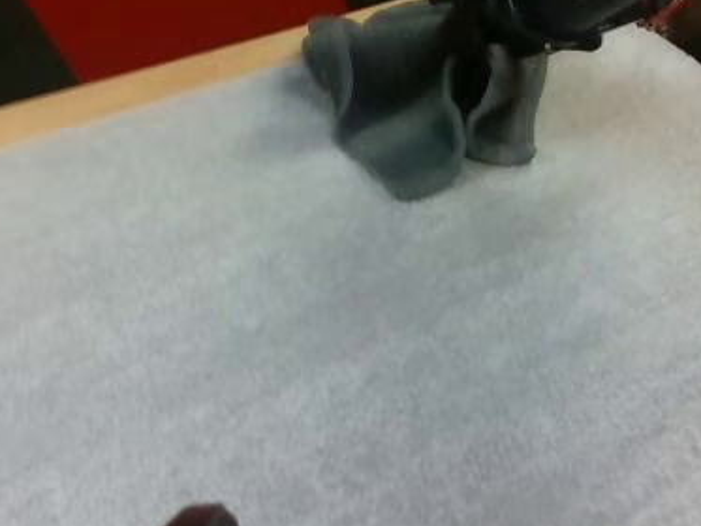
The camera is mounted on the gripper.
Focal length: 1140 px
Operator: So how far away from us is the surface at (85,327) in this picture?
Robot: Maybe 59.0 cm.
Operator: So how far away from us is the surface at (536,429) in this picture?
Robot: Maybe 56.0 cm.
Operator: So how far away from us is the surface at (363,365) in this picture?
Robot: Maybe 58.3 cm.
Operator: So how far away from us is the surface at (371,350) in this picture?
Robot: Maybe 59.1 cm.
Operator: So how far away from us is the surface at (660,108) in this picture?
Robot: Maybe 77.0 cm.
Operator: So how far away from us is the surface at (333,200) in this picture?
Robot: Maybe 67.5 cm.
